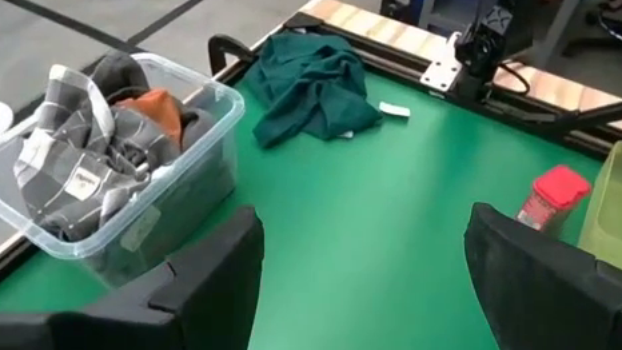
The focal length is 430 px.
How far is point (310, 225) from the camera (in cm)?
57.6
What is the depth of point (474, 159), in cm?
66.7
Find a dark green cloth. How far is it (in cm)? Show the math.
Location: (306, 75)
Edges: (255, 95), (363, 76)
Size in the image = √((363 − 255)² + (95 − 76)²) = 110 px
Real size ≈ 18.5 cm
Depth = focal length × real size / size in the image = 430 × 18.5 / 110 = 72.3 cm
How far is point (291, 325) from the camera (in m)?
0.49
